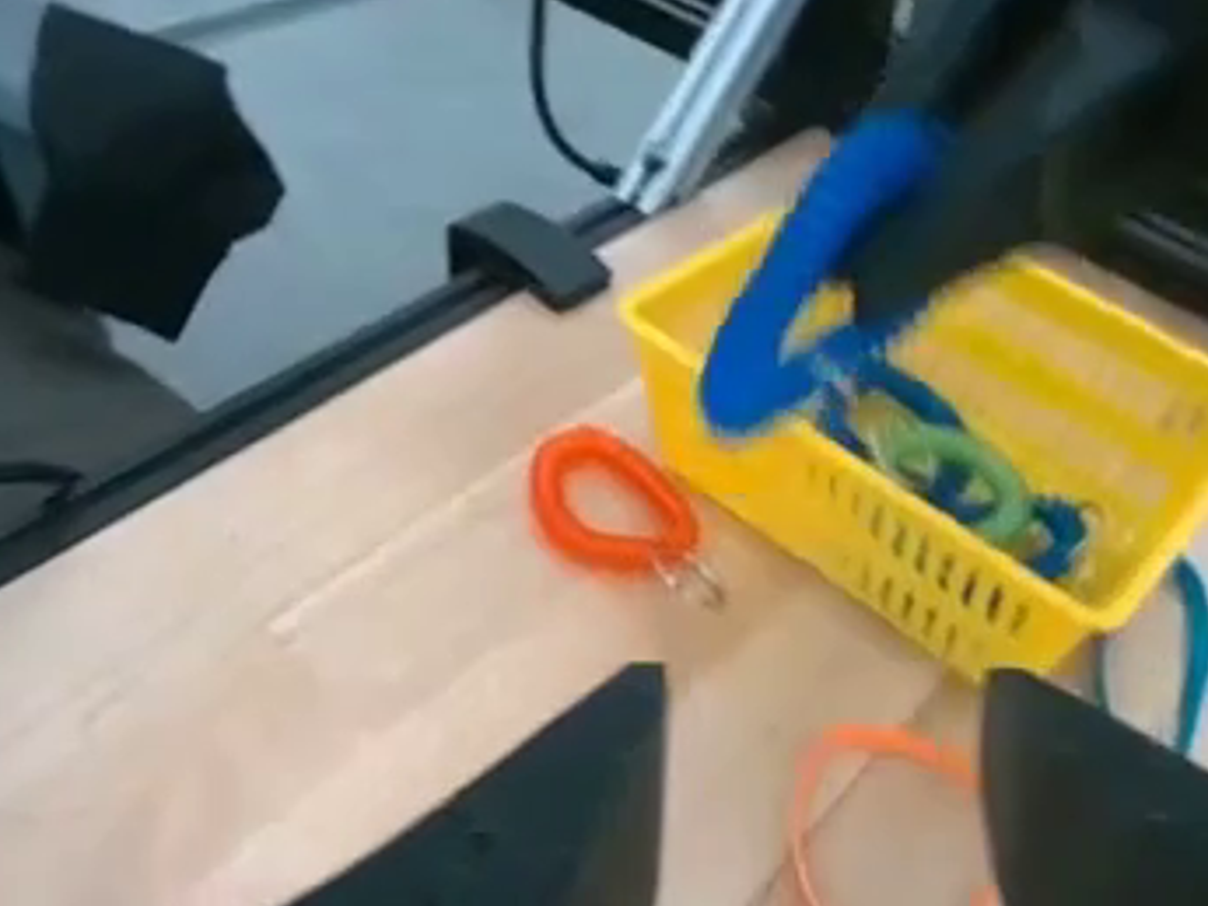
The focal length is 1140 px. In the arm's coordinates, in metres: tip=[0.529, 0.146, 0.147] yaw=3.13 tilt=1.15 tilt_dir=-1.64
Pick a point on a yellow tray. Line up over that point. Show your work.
Yellow tray: pixel (1132, 425)
Going straight down, the gripper lands: below the image
Offset right in the image: about 0.120 m
Offset up in the image: about 0.190 m
Image right, in the arm's axes = (cos(yaw), sin(yaw)) = (cos(3.13), sin(3.13)) = (-1.000, 0.012)
Image up, in the arm's axes = (-sin(yaw), cos(yaw)) = (-0.012, -1.000)
Move = offset right * image right + offset up * image up = 0.120 * (-1.000, 0.012) + 0.190 * (-0.012, -1.000) = (-0.122, -0.189) m
New position = tip + move = (0.529, 0.146) + (-0.122, -0.189) = (0.407, -0.043) m
Length of the move = sqrt((-0.122)^2 + (-0.189)^2) = 0.225 m
Lined up to begin with (within 0.02 m)? 0.225 >= 0.02, so no
